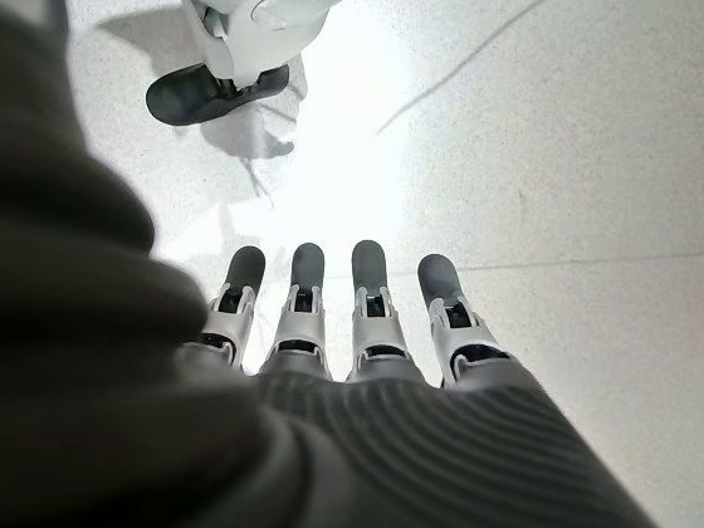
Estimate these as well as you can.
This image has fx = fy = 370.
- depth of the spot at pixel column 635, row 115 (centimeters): 56.3
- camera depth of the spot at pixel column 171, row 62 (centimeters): 44.3
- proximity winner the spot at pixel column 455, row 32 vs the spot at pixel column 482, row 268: spot at pixel column 455, row 32
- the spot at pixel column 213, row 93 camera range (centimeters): 42.6
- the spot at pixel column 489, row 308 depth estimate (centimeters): 59.3
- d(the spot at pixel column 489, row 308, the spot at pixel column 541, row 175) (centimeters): 20.1
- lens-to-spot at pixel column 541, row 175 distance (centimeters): 55.8
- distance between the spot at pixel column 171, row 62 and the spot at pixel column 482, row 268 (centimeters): 50.4
